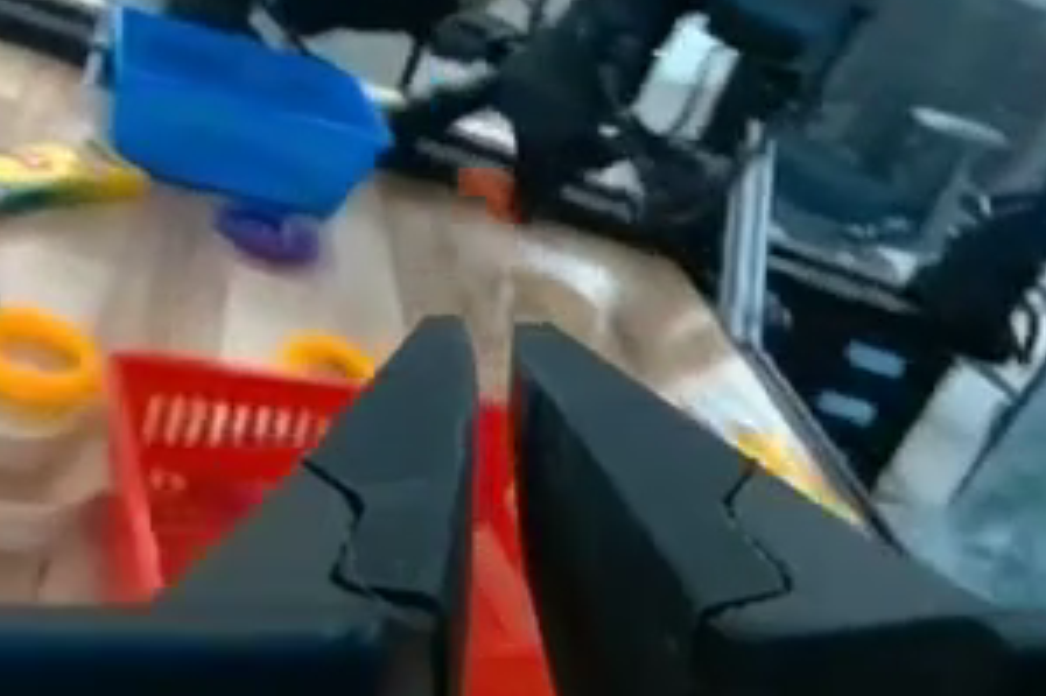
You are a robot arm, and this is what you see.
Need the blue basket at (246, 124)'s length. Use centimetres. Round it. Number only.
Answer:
14
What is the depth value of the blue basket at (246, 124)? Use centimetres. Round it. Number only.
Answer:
60
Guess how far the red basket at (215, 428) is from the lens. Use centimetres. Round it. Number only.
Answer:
37
